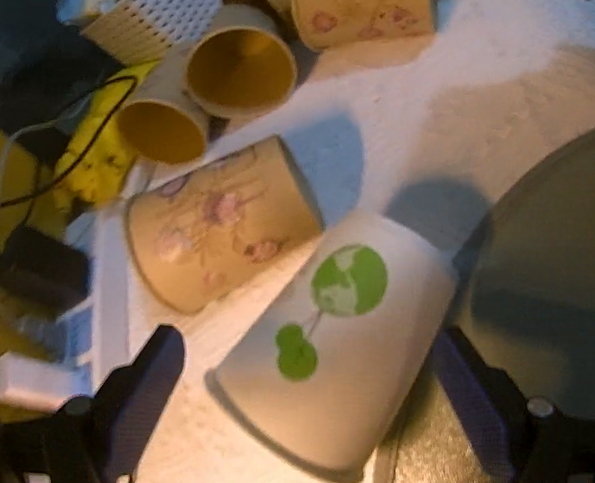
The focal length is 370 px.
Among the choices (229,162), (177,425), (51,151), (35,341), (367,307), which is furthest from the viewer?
(51,151)

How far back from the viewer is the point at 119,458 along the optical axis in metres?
0.066

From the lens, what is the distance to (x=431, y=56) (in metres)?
0.197

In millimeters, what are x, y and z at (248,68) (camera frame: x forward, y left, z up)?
(243, 36, 124)

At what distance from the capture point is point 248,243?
0.521ft

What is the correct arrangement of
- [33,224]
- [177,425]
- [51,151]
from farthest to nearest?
[51,151] → [33,224] → [177,425]

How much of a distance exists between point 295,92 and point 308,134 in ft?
0.141

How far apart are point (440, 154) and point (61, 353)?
0.934 feet

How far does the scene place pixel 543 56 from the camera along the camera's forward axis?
15.8cm

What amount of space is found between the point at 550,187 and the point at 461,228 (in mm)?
47

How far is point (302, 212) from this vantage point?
0.157 metres

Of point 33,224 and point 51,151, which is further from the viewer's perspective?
point 51,151

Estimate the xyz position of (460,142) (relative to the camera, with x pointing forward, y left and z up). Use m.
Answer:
(0.169, -0.083, 0.050)

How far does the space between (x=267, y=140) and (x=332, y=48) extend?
12.7 cm

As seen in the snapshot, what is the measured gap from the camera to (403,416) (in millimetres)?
135

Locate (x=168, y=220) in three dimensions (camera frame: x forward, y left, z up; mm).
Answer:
(158, 58, 9)

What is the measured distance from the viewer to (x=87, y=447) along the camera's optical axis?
59 mm

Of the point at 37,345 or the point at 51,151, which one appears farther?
the point at 51,151

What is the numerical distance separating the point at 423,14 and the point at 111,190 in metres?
0.249

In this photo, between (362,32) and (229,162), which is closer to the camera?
(229,162)

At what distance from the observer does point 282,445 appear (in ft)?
0.306

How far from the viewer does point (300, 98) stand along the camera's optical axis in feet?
0.777

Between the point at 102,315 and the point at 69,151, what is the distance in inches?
5.30
